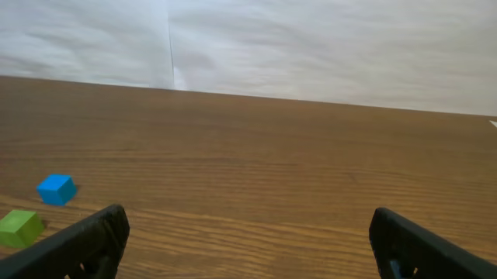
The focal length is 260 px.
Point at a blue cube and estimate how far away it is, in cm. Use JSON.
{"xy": [57, 190], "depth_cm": 30.4}
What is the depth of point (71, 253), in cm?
7.1
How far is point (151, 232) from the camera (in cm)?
28.6
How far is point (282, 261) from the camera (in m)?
0.27
